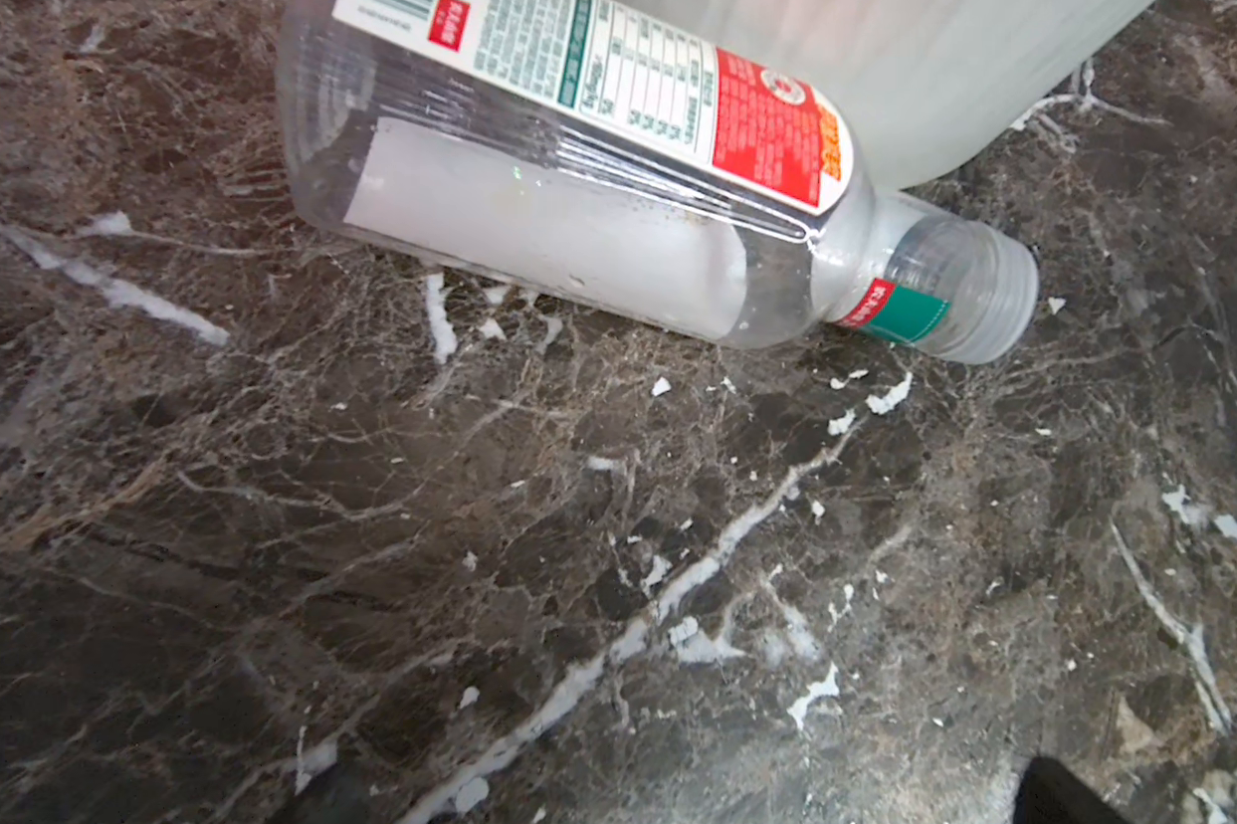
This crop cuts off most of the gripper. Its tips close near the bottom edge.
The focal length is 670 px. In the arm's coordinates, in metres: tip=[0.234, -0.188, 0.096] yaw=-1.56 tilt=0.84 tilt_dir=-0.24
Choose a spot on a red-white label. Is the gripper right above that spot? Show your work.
Red-white label: pixel (647, 80)
Going straight down, the gripper lands at: (589, 740)
Gap right in the picture ≈ -0.003 m
Gap up in the picture ≈ 0.134 m
Picture right, in the arm's axes = (cos(yaw), sin(yaw)) = (cos(-1.56), sin(-1.56)) = (0.011, -1.000)
Picture up, in the arm's axes = (-sin(yaw), cos(yaw)) = (1.000, 0.011)
Move = gap right × picture right + gap up × picture up = -0.003 × (0.011, -1.000) + 0.134 × (1.000, 0.011) = (0.134, 0.004) m
Goal = tip + move = (0.234, -0.188) + (0.134, 0.004) = (0.368, -0.184) m
Distance to move = √(0.134² + 0.004²) = 0.134 m
Lined up (within 0.02 m)? 0.134 ≥ 0.02, so no
